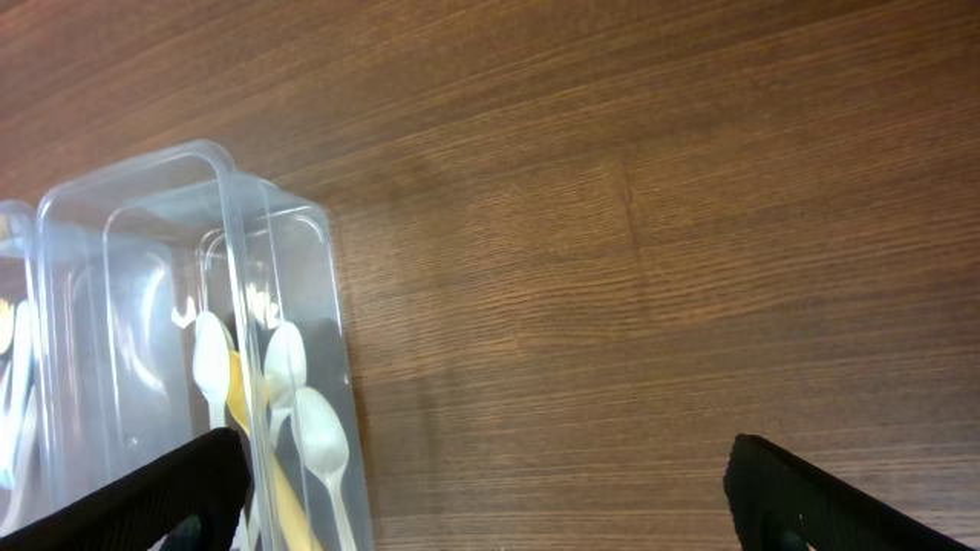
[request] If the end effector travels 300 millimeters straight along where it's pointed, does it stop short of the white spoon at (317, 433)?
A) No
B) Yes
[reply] A) No
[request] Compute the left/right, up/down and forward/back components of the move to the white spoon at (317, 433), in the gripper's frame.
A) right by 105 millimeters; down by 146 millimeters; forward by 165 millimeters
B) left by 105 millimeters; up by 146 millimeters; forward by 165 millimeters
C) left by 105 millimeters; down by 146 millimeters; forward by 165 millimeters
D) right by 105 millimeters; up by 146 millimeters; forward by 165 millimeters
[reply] C) left by 105 millimeters; down by 146 millimeters; forward by 165 millimeters
